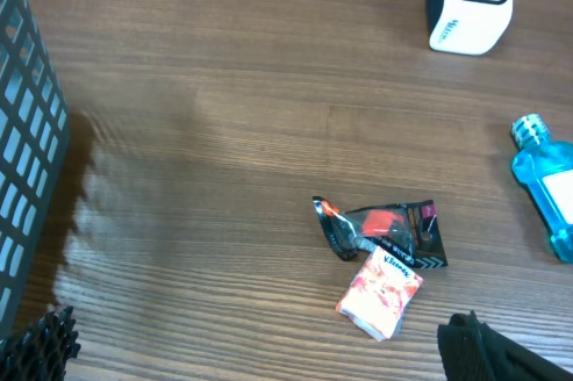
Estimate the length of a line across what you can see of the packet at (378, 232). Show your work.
Real span ≈ 12.5 cm
Edge pixels: (323, 230), (439, 235)
Span in the image = √((439 - 323)² + (235 - 230)²) = 116 px
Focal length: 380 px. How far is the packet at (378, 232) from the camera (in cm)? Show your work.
Distance from the camera = focal length × real span / span in the image = 380 × 12.5 / 116 = 40.9 cm
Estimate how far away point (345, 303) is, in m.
0.34
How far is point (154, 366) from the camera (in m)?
0.34
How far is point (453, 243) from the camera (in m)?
0.41
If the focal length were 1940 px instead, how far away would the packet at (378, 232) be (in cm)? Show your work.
Distance from the camera = focal length × real span / span in the image = 1940 × 12.5 / 116 = 209.1 cm
